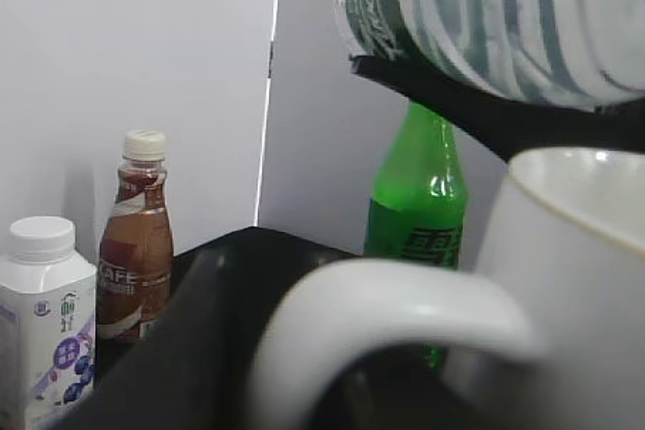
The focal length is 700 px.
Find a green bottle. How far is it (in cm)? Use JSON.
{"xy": [415, 201], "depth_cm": 44.5}
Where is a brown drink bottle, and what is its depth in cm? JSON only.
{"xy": [135, 237], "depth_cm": 53.0}
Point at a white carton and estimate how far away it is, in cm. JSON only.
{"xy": [37, 323], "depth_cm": 41.3}
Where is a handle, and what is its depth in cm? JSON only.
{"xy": [395, 323], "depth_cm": 7.9}
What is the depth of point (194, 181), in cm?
73.5
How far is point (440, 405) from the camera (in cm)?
7.3
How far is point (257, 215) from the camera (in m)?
0.861
